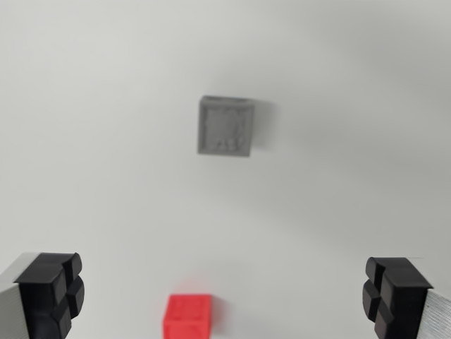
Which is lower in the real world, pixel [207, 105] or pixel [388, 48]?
pixel [388, 48]
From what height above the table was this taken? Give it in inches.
16.0
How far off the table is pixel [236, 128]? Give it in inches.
2.0
